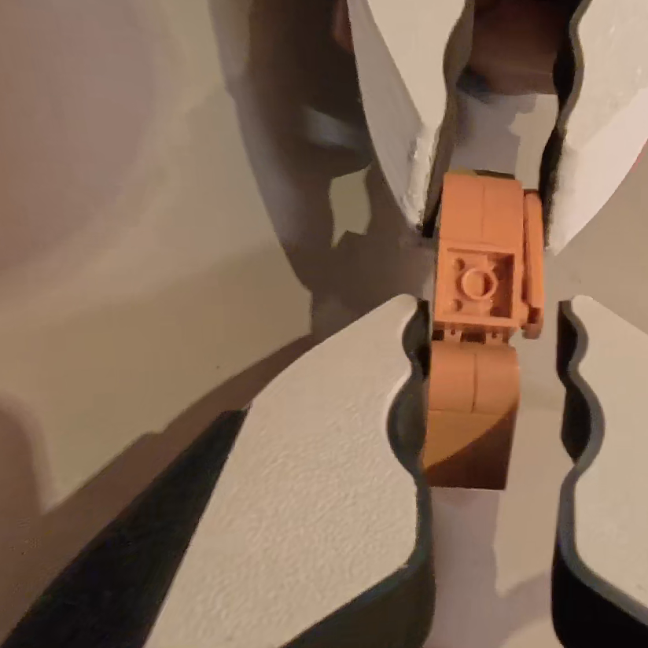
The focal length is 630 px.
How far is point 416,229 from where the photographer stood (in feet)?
0.416

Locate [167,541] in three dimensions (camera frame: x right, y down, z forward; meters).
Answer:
(-0.016, 0.025, 0.080)

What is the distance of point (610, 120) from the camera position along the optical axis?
11.4cm

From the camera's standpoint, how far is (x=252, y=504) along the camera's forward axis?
8.3 centimetres

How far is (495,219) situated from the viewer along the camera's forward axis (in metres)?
0.118

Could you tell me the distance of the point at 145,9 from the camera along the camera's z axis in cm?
19.6

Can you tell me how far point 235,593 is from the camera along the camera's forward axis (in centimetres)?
7.2

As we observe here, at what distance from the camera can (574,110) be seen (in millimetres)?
115

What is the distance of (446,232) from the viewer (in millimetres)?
118

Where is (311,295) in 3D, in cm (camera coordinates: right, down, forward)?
(0.0, -0.7, 17.7)

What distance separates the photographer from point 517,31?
186 millimetres
